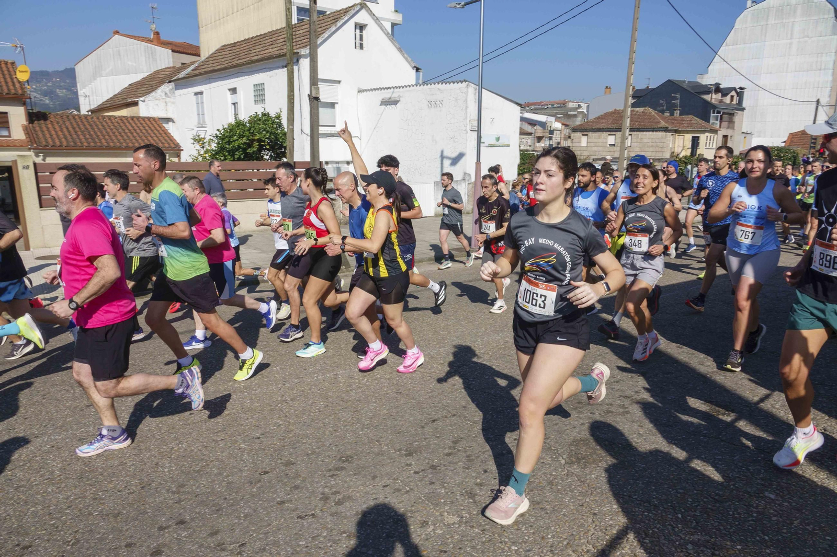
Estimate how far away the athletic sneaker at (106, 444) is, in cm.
331.8
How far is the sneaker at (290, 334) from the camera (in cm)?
540.4
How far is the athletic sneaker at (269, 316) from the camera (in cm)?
547.7
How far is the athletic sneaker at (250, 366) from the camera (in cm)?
436.6
